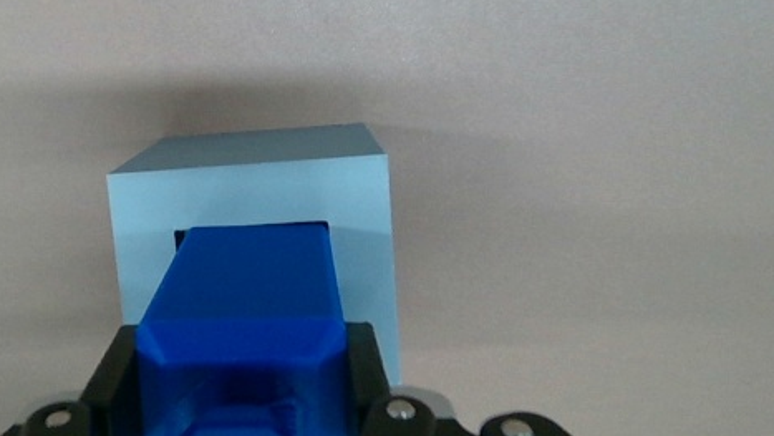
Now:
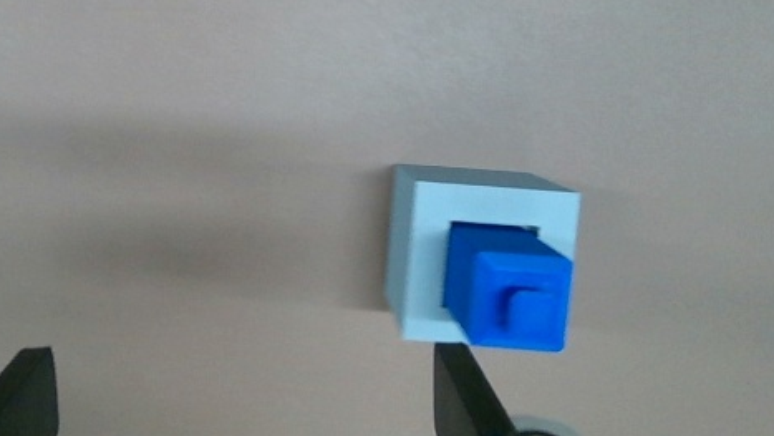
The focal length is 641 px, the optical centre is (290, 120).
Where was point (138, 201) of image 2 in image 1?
out of view
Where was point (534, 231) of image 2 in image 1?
[324, 226]
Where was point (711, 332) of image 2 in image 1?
[669, 332]
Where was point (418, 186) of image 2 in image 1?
[109, 182]
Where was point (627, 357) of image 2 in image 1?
[545, 380]
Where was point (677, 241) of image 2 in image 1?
[605, 203]
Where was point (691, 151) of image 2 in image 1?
[617, 64]
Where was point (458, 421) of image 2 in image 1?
on the gripper
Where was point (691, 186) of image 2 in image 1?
[621, 118]
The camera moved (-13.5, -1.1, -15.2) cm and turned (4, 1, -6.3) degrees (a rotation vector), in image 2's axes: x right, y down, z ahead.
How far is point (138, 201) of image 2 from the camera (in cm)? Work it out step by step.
Match in image 1: out of view, so can't triangulate
Depth by eye ≈ 43.5 cm
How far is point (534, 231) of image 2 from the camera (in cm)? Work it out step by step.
Match in image 1: (324, 226)
Lens distortion: small
With the camera's turn undone = (324, 226) rotated by (-4, -1, 6.3) degrees = (299, 275)
Disparity in x = 299 - 534 = -235 px
Pixels from centre = 299 - 290 = 9 px
Depth = (focal length · move right - pixels from centre · move ahead) / disparity = (641 · (-13.5) - 9 · (-15.2)) / (-235) = (-8653.5 - (-136.8)) / (-235) = -8516.7 / (-235) = 36.2 cm
